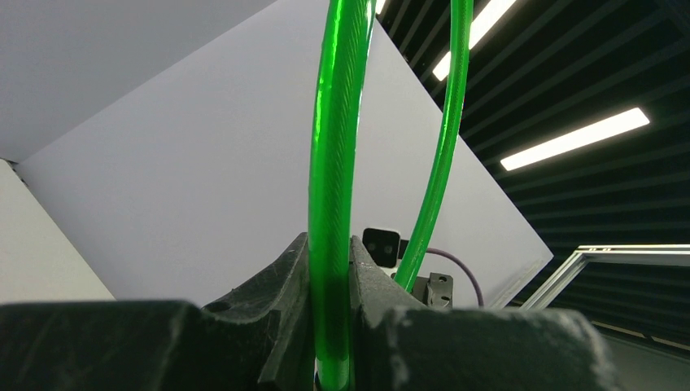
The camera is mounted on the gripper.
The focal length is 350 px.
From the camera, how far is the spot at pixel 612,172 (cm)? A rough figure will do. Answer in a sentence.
From where the picture was taken, the spot at pixel 612,172 is about 240 centimeters away.
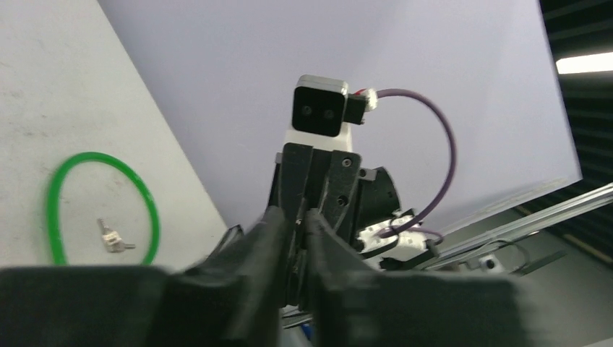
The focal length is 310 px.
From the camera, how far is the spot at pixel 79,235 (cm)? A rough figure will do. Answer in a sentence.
From where the picture was taken, the spot at pixel 79,235 is about 39 centimeters away.
